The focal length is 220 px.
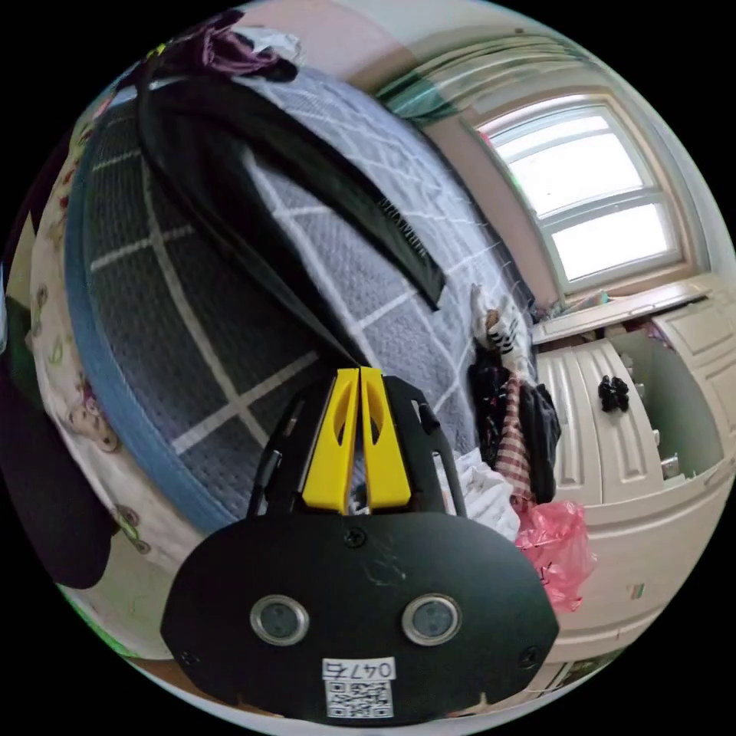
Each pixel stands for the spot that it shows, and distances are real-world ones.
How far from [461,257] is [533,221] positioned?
1261mm

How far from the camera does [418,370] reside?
35.6cm

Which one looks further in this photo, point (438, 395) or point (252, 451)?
point (438, 395)

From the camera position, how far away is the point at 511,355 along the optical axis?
1.714 ft

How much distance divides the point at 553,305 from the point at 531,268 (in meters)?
0.355

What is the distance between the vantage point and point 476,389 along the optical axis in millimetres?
482

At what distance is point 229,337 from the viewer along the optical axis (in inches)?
6.94

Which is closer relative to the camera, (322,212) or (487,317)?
(322,212)

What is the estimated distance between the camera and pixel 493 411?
0.466 m

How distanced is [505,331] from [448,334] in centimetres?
19.4

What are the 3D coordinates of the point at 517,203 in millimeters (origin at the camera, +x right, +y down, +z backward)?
(1134, -1277, -1074)

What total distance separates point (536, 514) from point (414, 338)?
0.549 m

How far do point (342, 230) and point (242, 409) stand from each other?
29.7 cm

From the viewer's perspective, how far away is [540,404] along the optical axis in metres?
0.430

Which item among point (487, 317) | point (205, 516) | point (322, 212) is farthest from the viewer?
point (487, 317)

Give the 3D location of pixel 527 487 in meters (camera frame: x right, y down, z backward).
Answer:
(0.390, 0.274, -0.392)

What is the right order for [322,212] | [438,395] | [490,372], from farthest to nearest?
1. [490,372]
2. [438,395]
3. [322,212]

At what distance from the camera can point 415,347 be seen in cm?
36.4

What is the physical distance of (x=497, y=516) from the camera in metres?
0.239

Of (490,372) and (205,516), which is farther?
(490,372)

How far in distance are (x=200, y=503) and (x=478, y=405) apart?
0.541 metres

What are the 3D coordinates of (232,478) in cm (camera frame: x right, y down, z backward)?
(-11.9, 9.3, -15.8)

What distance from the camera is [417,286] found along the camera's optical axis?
0.406 metres
